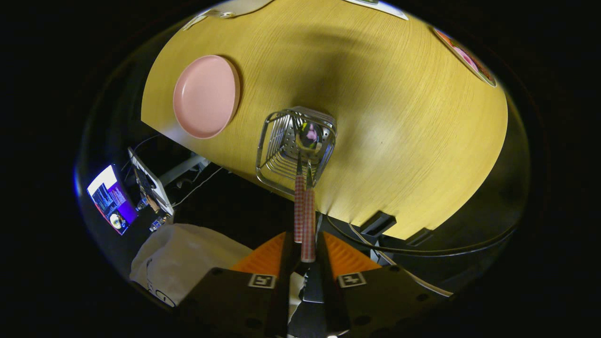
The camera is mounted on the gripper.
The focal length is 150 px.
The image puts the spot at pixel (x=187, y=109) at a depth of 26 cm.
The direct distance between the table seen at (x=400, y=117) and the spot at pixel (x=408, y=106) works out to 3 cm.
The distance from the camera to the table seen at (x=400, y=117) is 19 cm.
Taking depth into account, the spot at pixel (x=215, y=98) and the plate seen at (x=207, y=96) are 3 cm apart.
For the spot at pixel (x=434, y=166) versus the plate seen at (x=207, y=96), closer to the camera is the spot at pixel (x=434, y=166).
